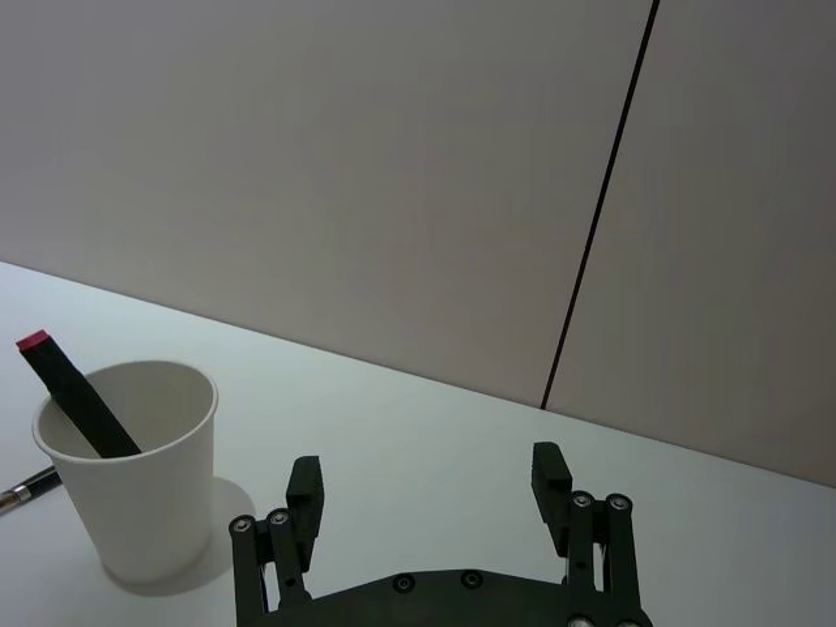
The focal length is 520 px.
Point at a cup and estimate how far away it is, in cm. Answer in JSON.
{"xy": [132, 477], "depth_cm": 25.1}
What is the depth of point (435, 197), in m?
0.438
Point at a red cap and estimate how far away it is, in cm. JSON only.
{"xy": [33, 340], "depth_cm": 26.6}
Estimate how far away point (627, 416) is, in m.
0.471
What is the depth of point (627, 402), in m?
0.465
